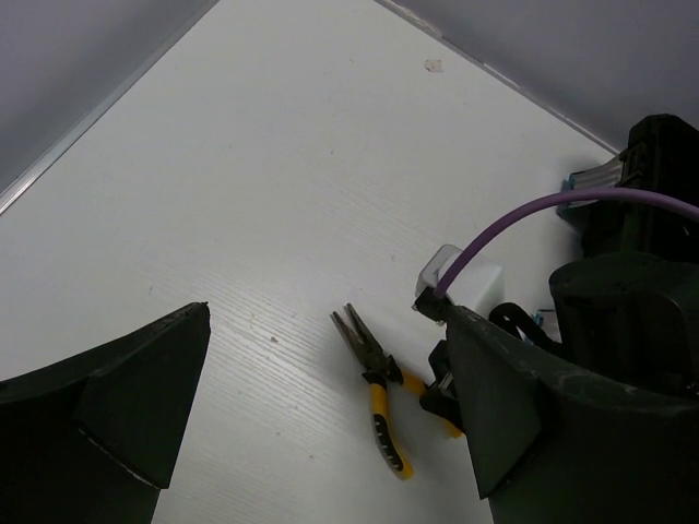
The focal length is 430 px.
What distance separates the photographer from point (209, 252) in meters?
0.399

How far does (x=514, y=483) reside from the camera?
0.090 m

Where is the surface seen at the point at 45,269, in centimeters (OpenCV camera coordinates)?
(-24.7, 0.2, 35.4)

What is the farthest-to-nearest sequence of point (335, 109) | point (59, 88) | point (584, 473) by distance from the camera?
point (335, 109), point (59, 88), point (584, 473)

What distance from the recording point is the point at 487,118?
581 millimetres

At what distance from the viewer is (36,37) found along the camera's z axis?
0.352 meters

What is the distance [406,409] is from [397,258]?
0.154 m

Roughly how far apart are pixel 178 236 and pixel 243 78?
20.8 cm

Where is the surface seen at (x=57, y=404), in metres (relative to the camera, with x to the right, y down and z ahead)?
(-0.048, 0.024, 0.072)

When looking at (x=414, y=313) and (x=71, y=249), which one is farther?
(x=414, y=313)

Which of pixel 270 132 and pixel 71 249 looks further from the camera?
pixel 270 132

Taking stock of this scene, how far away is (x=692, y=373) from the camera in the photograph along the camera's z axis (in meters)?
0.192

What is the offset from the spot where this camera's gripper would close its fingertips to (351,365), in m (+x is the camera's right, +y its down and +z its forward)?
(0.015, 0.075, 0.250)

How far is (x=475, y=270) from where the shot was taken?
277 mm

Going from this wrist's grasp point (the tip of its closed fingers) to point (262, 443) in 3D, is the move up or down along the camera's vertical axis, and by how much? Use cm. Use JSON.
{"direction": "down", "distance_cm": 13.0}

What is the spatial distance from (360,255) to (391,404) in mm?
149

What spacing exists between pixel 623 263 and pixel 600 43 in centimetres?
48.8

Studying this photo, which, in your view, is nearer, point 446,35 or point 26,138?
point 26,138

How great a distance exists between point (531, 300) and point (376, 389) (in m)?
0.225

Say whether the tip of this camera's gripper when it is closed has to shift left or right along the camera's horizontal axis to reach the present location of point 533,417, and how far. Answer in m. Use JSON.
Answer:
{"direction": "right", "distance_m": 0.041}

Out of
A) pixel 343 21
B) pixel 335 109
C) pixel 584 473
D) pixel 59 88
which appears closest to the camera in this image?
pixel 584 473

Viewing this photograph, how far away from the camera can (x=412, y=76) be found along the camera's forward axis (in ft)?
1.854

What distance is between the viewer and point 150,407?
0.106 m

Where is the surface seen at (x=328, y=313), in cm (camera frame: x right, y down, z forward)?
(-1.2, 4.6, 41.2)

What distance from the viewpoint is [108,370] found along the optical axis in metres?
0.088

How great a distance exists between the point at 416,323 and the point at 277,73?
32.7 centimetres

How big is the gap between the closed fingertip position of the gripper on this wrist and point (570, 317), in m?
0.148
